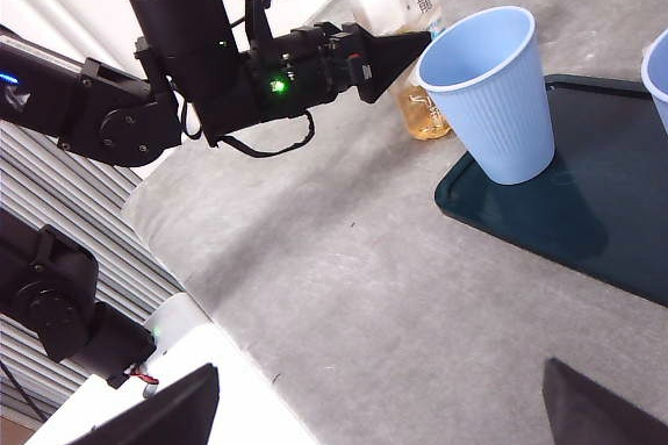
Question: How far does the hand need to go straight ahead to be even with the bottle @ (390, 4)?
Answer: approximately 0.338 meters

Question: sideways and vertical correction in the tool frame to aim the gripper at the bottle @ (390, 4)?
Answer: right 0.007 meters, up 0.103 meters

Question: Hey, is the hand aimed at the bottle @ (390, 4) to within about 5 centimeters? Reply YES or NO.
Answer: NO

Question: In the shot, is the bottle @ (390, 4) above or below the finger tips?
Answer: above

